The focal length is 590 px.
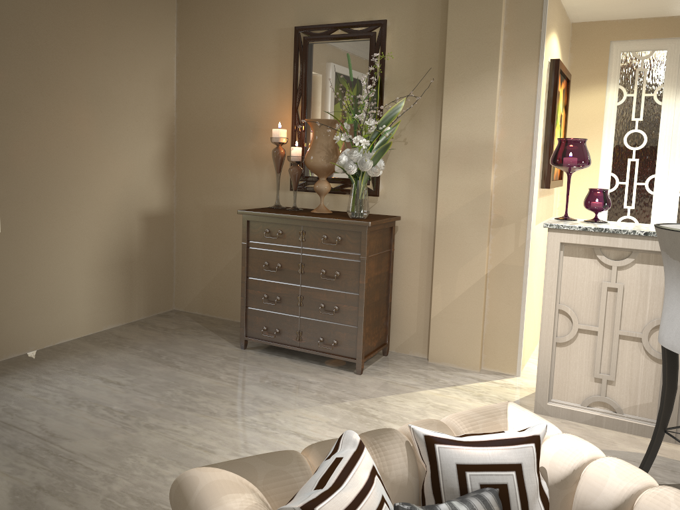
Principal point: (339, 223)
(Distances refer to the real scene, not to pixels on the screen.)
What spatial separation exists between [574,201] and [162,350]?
2795 millimetres

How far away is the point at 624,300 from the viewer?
2.50 meters

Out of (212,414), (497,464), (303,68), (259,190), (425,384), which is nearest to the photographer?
(497,464)

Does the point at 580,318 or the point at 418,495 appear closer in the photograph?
the point at 418,495

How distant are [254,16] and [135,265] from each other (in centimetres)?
178

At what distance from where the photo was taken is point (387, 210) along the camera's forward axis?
3410mm

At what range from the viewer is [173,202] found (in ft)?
13.5

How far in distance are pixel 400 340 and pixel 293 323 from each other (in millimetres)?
655

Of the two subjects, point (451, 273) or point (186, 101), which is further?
point (186, 101)

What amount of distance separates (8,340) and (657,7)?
408cm

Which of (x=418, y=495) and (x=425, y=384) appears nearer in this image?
(x=418, y=495)

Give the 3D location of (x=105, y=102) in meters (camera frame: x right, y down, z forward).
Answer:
(-1.41, -0.73, 3.54)

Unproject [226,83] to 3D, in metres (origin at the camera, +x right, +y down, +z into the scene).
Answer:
(-0.74, -0.92, 3.85)

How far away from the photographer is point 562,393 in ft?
8.69

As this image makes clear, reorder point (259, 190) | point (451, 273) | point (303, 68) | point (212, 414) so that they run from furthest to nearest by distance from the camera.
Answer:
point (259, 190), point (303, 68), point (451, 273), point (212, 414)

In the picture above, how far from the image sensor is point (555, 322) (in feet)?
8.62

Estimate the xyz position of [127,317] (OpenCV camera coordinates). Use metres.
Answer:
(-1.39, 0.61, 3.83)

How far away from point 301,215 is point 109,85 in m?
1.48

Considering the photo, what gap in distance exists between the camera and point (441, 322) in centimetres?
325

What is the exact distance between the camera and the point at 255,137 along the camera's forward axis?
3786 millimetres

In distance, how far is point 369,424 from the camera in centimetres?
251

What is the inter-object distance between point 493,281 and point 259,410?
141 cm

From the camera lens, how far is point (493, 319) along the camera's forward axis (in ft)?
10.4
